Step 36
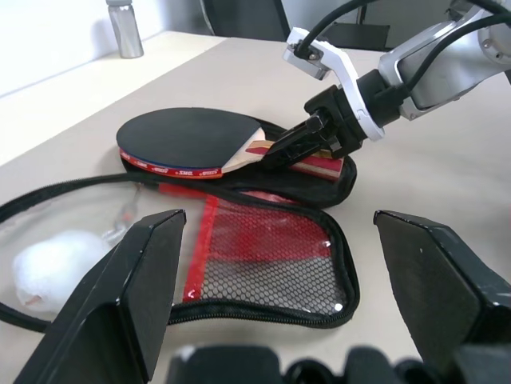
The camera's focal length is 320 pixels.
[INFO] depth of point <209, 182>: 30.6 centimeters
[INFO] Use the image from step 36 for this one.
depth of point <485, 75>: 22.0 centimeters
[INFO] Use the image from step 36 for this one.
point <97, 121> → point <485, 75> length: 43.1 centimeters
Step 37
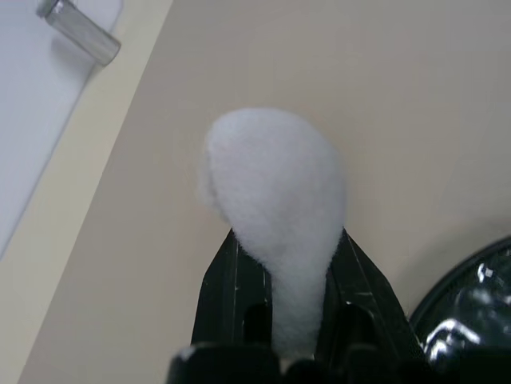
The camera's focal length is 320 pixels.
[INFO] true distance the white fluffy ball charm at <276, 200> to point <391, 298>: 3.0 centimeters
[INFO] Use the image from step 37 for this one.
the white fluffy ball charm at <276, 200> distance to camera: 6.5 centimeters
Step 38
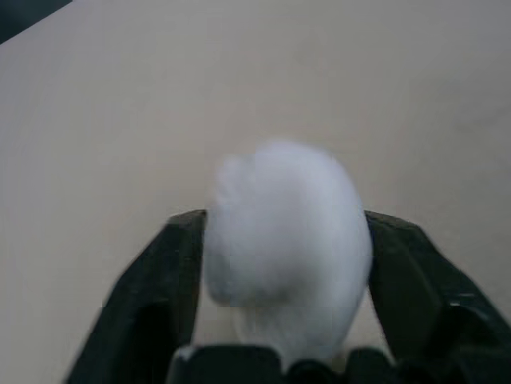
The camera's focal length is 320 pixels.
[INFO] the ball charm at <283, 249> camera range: 7.9 centimeters
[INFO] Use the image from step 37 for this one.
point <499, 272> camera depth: 10.9 centimeters
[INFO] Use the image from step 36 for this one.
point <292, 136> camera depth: 29.1 centimeters
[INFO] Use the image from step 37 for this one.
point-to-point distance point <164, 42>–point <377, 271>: 43.0 centimeters
